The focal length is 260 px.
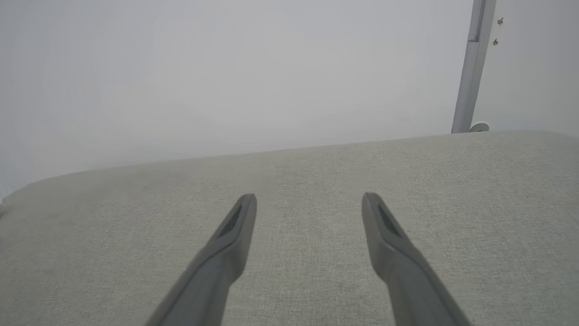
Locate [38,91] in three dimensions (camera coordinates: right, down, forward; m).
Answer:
(-0.588, -0.167, 0.609)

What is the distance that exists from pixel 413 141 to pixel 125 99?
616mm

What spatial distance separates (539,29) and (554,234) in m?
0.482

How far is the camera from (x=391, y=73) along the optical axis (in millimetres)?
520

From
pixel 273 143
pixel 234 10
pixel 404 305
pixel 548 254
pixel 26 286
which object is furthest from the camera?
pixel 273 143

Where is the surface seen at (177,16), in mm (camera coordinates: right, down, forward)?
(-213, -278, 491)

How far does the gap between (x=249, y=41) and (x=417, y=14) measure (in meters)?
0.320

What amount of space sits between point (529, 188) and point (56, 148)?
3.237 feet

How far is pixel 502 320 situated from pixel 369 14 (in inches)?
19.00

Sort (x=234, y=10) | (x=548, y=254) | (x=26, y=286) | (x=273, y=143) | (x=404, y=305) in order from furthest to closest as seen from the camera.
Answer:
(x=273, y=143) → (x=234, y=10) → (x=26, y=286) → (x=548, y=254) → (x=404, y=305)

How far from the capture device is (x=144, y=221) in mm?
351

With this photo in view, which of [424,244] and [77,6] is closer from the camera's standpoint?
[424,244]

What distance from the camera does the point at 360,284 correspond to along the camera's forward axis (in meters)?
0.228

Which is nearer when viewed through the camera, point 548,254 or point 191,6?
point 548,254

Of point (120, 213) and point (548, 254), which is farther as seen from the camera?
point (120, 213)

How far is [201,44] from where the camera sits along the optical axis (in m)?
0.518

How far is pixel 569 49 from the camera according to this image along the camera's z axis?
0.480 meters

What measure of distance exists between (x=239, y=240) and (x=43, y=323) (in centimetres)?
32.2

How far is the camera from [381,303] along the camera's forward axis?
8.36 inches

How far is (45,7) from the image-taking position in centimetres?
49.7

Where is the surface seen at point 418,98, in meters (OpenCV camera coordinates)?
(0.280, -0.141, 0.544)

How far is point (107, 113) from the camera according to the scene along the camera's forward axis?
2.057 feet

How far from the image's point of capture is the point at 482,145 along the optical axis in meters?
0.365
